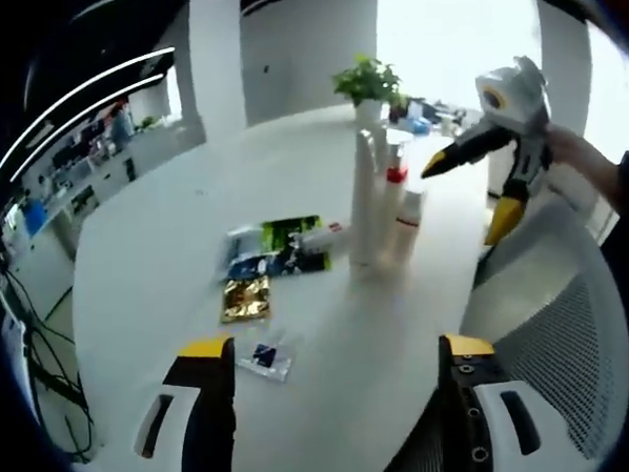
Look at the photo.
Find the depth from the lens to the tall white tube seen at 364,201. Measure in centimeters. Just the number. 19.1
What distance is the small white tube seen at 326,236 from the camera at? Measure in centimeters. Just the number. 29.8
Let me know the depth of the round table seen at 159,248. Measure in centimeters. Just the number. 35.1
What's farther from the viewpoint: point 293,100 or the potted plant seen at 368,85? point 293,100
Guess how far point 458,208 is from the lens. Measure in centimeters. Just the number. 37.7
